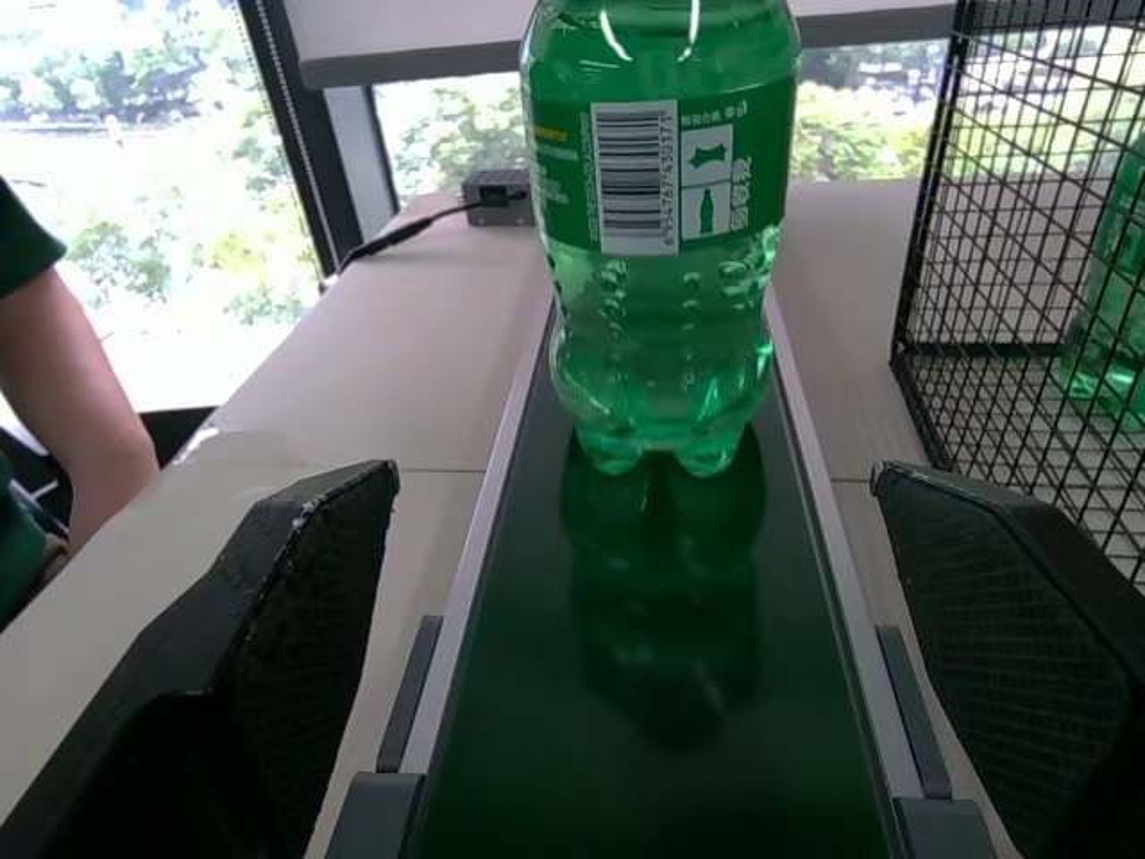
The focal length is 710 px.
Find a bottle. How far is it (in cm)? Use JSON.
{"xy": [657, 99], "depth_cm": 14.1}
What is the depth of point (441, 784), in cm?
13.7
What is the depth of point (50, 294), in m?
0.591
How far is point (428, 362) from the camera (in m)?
0.404
